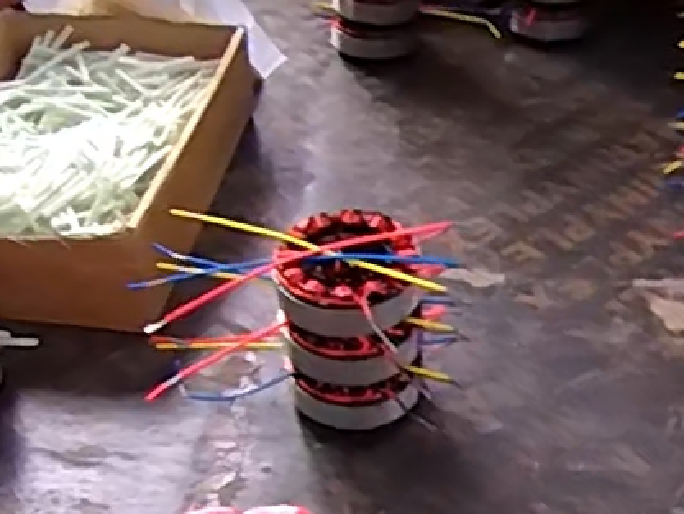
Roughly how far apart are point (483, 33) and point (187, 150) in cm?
38.6

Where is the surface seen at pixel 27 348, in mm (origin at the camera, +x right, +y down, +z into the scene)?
(-228, 67, 704)

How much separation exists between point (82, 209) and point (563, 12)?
53.9 cm

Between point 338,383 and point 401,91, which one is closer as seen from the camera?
point 338,383

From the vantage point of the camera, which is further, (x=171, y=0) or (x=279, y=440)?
(x=171, y=0)

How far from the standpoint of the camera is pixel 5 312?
706 mm

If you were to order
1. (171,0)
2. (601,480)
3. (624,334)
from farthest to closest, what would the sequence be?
(171,0)
(624,334)
(601,480)

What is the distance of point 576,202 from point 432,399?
0.260 m

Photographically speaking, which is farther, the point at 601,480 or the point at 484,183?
the point at 484,183

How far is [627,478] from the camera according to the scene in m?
0.580

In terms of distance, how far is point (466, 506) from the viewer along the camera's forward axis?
1.877 ft

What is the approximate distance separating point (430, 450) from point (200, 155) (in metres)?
0.306

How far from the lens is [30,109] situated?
83.6 centimetres

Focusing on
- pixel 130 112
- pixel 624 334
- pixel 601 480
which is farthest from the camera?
pixel 130 112

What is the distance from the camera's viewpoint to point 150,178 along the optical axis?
0.705 meters

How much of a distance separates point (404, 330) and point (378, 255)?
0.166ft

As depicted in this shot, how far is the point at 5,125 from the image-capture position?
820 millimetres

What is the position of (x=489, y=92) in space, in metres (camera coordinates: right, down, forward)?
(0.144, -0.159, 0.968)

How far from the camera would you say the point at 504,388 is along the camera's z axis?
0.639 m

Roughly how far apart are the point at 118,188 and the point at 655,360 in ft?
1.276

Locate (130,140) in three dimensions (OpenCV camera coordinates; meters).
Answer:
(-0.162, -0.089, 0.756)

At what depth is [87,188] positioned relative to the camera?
70.9cm

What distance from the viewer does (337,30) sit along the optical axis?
0.988 m
